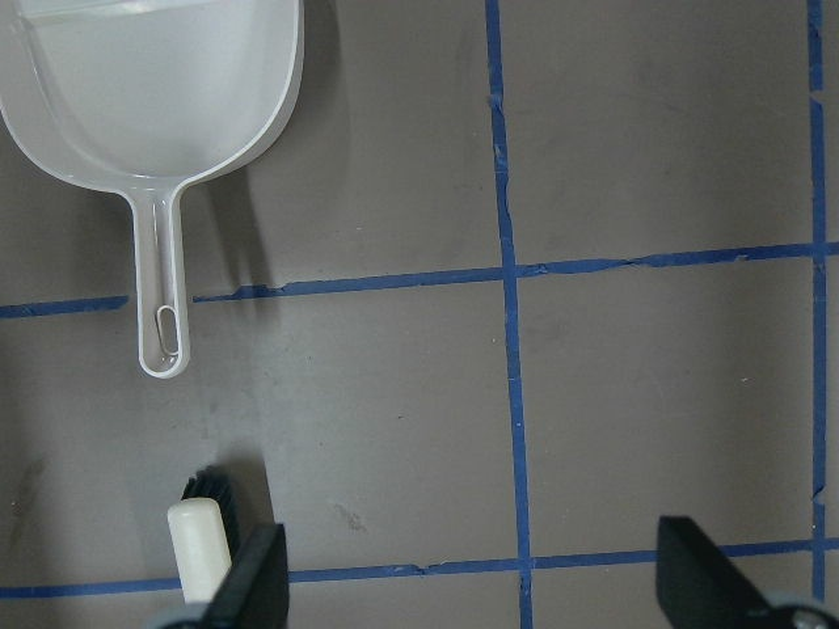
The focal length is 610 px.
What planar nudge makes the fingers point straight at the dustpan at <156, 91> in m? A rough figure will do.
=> left: 0.22, up: 0.20
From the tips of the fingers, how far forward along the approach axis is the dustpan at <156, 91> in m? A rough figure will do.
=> 0.32
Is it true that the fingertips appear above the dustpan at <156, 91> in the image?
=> no
